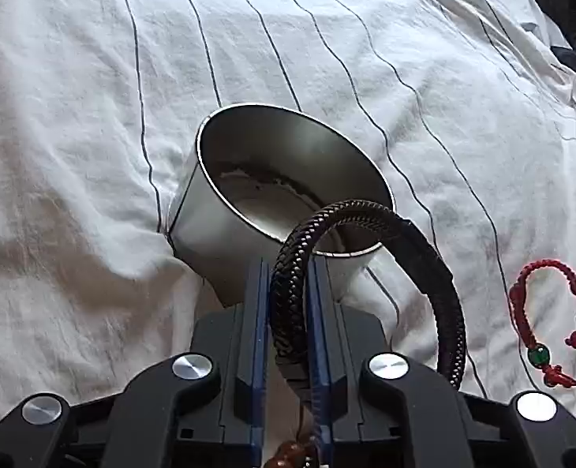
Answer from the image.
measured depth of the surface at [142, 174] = 9.2 inches.
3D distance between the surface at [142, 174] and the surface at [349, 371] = 7.0 inches.
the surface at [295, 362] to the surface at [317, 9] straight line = 14.9 inches.
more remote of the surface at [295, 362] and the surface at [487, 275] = The surface at [487, 275].
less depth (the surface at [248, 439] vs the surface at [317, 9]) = The surface at [248, 439].
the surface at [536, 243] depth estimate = 12.8 inches.
